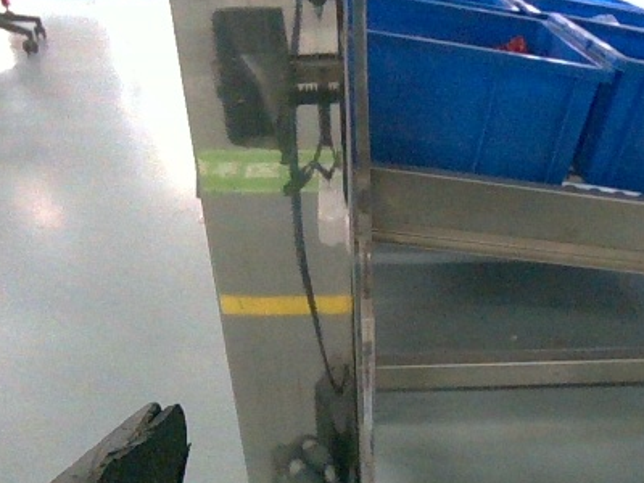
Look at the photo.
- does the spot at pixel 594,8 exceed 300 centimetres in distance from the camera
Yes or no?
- no
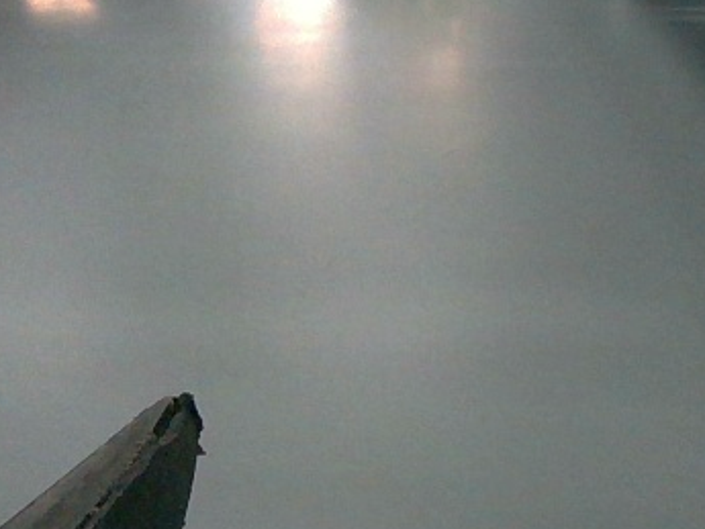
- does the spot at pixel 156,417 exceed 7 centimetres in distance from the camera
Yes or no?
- yes
